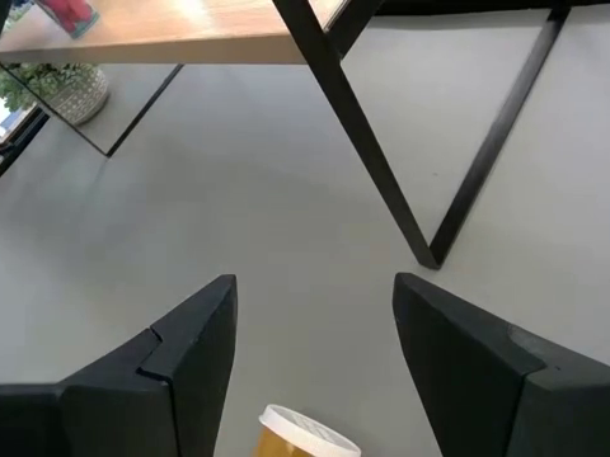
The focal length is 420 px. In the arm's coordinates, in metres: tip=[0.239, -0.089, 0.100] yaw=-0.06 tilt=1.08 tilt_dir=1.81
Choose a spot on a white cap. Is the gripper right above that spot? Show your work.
White cap: at (298, 429)
Spot straight below the gripper: (433, 400)
Offset right in the image ≈ -0.049 m
Offset up in the image ≈ -0.014 m
Image right, in the arm's axes = (cos(yaw), sin(yaw)) = (cos(-0.06), sin(-0.06)) = (0.998, -0.060)
Image up, in the arm's axes = (-sin(yaw), cos(yaw)) = (0.060, 0.998)
Move = offset right × image right + offset up × image up = -0.049 × (0.998, -0.060) + (-0.014) × (0.060, 0.998) = (-0.050, -0.011) m
Goal = tip + move = (0.239, -0.089) + (-0.050, -0.011) = (0.189, -0.100) m
Length of the move = √((-0.050)² + (-0.011)²) = 0.051 m
Lined up (within 0.02 m)? 0.051 ≥ 0.02, so no
